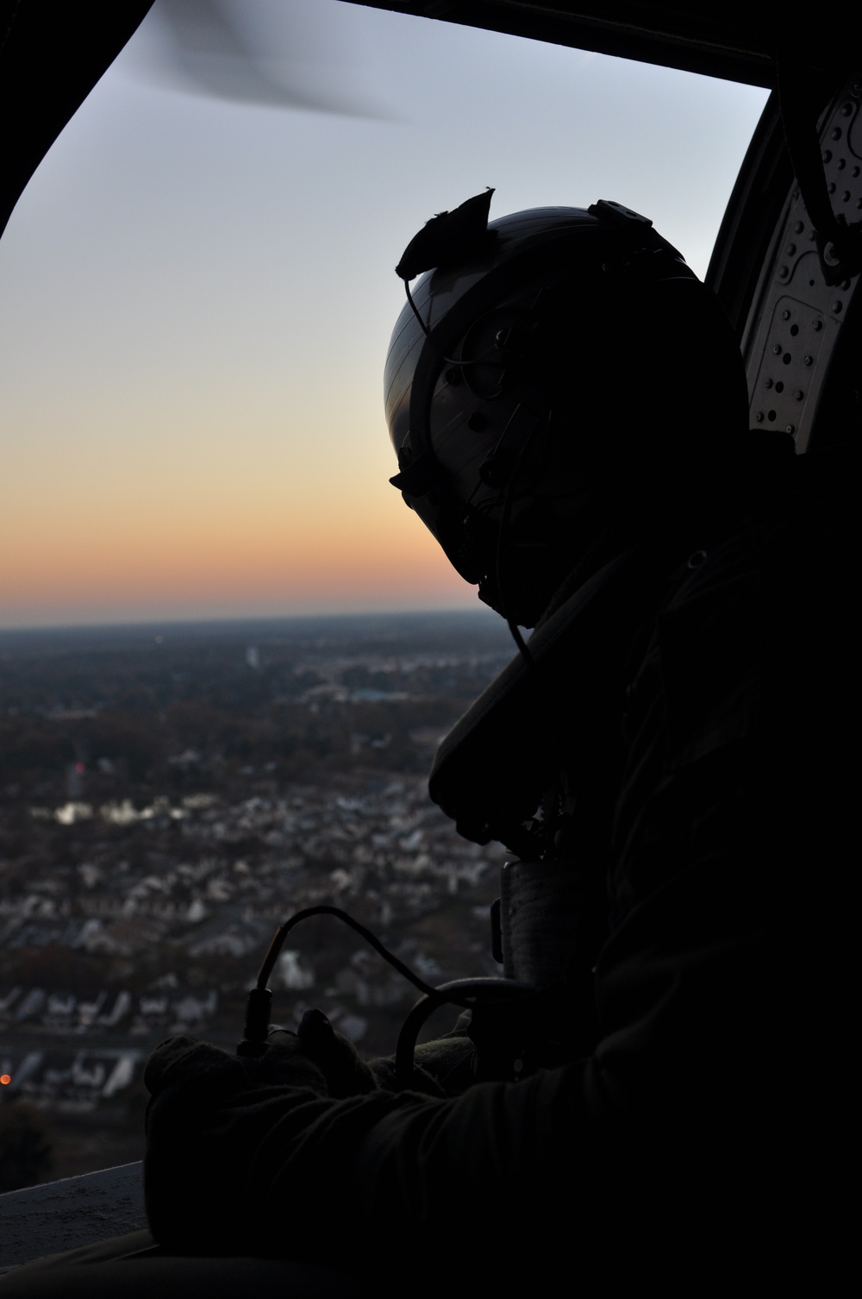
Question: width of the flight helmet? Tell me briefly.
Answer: Probably around 27.3cm.

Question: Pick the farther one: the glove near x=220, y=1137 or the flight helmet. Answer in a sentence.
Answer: I'd go with the flight helmet.

